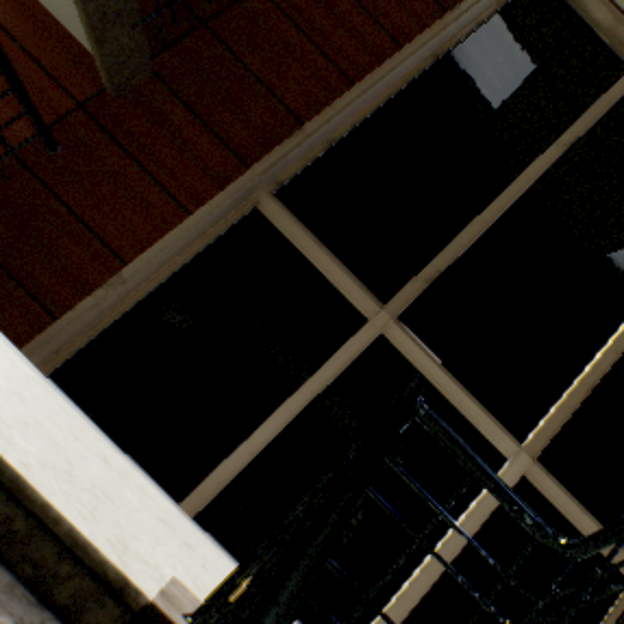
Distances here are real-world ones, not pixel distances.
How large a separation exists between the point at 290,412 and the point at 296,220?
1.32 meters

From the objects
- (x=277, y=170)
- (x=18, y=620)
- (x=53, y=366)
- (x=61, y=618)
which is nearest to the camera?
(x=18, y=620)

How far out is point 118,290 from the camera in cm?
458

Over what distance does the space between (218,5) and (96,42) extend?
1181 millimetres

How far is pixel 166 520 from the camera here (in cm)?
340

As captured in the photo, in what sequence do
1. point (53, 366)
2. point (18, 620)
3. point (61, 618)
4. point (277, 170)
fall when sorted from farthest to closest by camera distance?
point (277, 170) > point (53, 366) > point (61, 618) > point (18, 620)

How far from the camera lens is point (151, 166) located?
478 cm

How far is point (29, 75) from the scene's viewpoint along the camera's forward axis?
15.9ft

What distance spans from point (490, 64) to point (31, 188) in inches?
133

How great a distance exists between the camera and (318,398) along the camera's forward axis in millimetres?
4699

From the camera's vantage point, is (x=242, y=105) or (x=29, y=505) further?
(x=242, y=105)

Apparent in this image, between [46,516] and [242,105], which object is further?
[242,105]

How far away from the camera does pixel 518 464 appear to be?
463 cm

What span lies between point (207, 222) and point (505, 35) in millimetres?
2860

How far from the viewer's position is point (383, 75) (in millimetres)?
5045

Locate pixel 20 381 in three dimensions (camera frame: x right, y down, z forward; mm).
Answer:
(-1237, 306, 3440)

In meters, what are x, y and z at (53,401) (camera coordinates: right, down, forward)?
(-1.21, 0.44, 3.77)

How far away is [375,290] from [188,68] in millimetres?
1946

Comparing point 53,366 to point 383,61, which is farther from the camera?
point 383,61

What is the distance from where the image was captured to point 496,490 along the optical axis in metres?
2.44

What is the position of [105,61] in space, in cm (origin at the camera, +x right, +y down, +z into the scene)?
(-115, -148, 444)

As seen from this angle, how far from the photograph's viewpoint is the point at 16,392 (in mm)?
3084

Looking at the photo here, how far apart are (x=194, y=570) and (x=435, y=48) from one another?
4.17 meters
